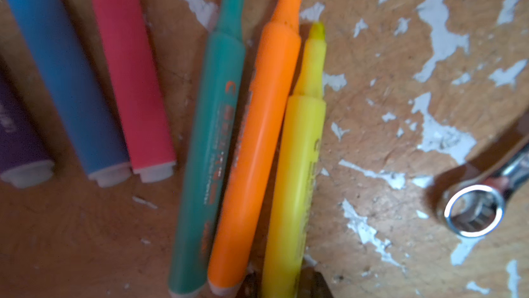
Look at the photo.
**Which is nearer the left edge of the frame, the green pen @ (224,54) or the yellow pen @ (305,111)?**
the green pen

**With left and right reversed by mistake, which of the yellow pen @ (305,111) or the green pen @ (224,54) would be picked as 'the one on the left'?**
the yellow pen

